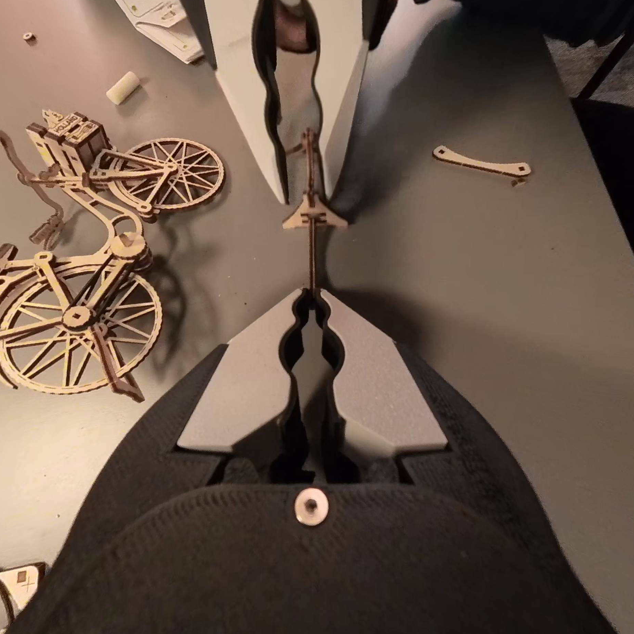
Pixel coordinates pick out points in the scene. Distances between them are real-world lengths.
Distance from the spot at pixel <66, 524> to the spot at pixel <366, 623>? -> 17.0 cm
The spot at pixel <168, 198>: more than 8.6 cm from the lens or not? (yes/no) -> yes
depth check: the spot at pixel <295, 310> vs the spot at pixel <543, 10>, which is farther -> the spot at pixel <543, 10>
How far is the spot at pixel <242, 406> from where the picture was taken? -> 7.3 cm
